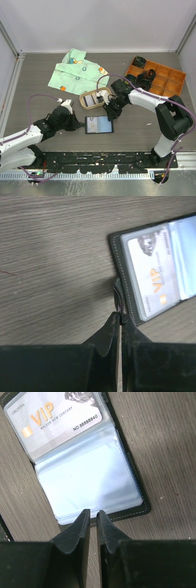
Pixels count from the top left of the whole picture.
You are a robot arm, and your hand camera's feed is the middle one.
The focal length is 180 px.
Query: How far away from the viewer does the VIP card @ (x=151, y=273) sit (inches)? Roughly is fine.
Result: 7 in.
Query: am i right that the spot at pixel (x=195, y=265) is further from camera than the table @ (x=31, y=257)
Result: Yes.
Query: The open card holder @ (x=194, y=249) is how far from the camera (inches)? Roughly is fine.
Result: 8 in.
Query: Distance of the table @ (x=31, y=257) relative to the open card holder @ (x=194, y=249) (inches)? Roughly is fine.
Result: 7 in.
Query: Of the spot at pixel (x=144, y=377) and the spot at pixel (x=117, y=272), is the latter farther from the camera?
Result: Yes.
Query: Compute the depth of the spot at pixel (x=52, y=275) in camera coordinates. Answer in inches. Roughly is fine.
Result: 6 in.
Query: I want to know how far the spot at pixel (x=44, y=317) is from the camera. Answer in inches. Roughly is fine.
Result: 7 in.
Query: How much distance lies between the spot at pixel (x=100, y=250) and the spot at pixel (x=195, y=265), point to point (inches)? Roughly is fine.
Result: 5 in.
